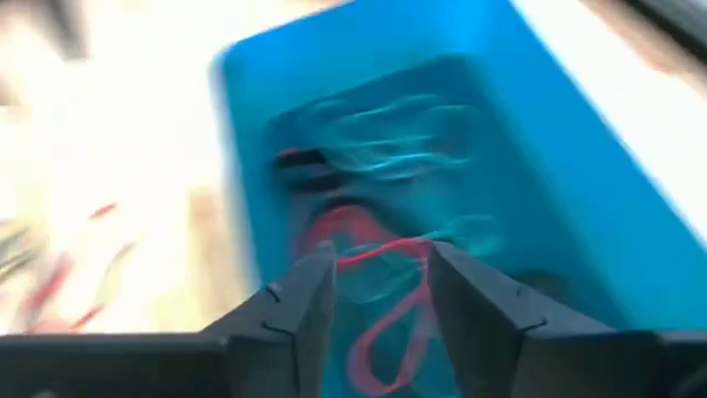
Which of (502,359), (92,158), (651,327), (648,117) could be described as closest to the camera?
(502,359)

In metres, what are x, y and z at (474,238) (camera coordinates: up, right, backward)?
(-0.024, 0.074, -0.224)

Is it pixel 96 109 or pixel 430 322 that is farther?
pixel 96 109

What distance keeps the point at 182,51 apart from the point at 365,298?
0.279 m

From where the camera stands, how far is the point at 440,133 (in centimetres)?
25.5

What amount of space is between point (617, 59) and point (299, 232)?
255 millimetres

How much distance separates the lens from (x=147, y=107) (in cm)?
31.2

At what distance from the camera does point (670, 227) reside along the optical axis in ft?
0.516

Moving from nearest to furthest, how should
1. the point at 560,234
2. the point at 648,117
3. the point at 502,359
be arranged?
the point at 502,359 < the point at 560,234 < the point at 648,117

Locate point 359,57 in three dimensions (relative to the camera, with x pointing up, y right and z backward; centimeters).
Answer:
(10.0, 0.4, -26.0)

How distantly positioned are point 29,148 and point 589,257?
17.22 inches

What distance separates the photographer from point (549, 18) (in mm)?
282

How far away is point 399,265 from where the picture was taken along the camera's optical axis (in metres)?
0.221

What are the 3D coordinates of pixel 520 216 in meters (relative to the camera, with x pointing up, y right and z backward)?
(-0.011, 0.103, -0.224)

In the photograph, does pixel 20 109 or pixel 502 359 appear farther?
pixel 20 109

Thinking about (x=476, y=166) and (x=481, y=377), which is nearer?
(x=481, y=377)

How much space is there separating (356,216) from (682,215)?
0.160 meters

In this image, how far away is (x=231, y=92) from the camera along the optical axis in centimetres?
22.9

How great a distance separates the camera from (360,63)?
0.866ft

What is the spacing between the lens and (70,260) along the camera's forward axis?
26.5 centimetres

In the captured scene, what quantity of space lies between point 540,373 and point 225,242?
8.96 inches

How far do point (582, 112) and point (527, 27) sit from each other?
0.202ft

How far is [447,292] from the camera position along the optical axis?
0.092m
